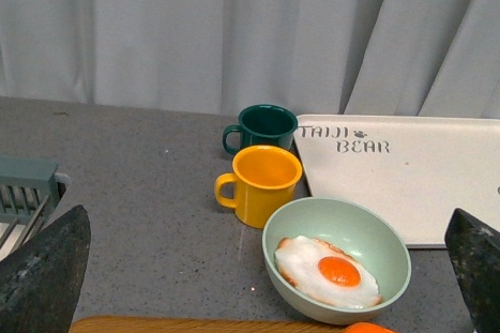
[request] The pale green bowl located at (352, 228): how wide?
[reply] 13.4cm
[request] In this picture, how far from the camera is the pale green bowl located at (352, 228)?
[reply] 43.8cm
